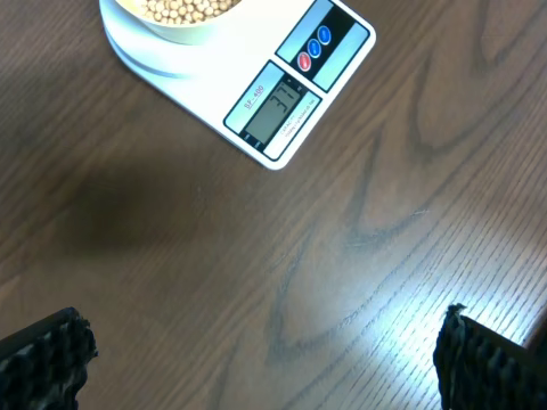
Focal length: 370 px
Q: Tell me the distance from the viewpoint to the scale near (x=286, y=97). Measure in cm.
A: 30.7 centimeters
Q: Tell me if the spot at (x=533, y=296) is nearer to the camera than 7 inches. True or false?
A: false
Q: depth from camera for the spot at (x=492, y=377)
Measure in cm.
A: 7.8 centimeters
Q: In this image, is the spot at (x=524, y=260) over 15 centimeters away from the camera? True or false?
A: true
